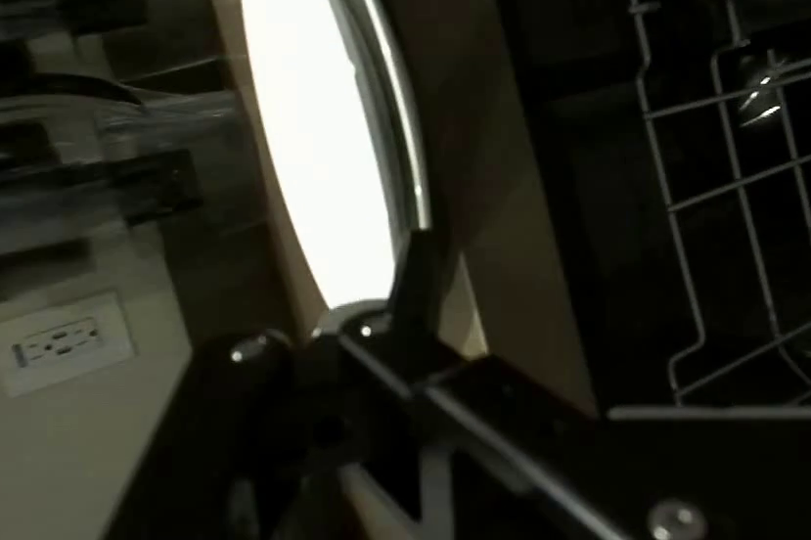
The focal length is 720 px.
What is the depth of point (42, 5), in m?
0.644
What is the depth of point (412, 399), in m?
0.095
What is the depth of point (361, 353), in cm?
10.9
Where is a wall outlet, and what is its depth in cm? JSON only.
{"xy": [67, 337], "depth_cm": 76.5}
